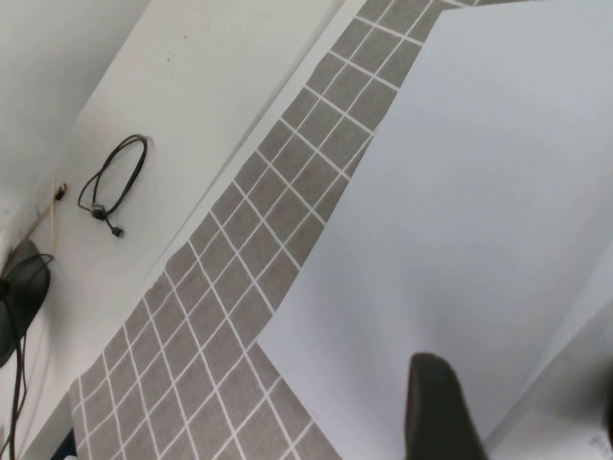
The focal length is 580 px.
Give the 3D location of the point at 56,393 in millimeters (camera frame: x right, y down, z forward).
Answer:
(-276, 167, 651)

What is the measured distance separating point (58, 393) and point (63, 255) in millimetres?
244

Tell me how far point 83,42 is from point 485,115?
887 millimetres

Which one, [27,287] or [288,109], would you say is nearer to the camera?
[288,109]

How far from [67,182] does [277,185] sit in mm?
576

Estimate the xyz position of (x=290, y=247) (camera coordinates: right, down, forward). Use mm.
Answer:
(-11, 4, 454)

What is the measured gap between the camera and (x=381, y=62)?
0.48 m

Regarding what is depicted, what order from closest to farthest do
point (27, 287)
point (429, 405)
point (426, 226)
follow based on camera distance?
point (429, 405)
point (426, 226)
point (27, 287)

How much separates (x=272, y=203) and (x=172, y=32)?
0.52m

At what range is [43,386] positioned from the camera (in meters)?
0.69

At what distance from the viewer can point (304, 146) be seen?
1.656 feet

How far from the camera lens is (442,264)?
1.099 ft

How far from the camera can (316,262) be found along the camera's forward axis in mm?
413

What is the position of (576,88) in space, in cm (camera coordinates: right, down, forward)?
(15.2, -8.6, 32.8)

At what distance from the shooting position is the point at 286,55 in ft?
1.98

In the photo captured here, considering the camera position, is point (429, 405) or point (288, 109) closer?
point (429, 405)

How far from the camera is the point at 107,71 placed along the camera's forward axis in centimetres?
104.6

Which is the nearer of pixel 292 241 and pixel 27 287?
pixel 292 241

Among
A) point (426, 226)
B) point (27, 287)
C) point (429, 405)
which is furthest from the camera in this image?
point (27, 287)

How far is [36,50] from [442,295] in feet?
3.09

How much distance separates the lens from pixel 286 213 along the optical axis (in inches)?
18.80

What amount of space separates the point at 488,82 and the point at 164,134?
19.06 inches

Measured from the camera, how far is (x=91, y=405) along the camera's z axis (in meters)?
0.57
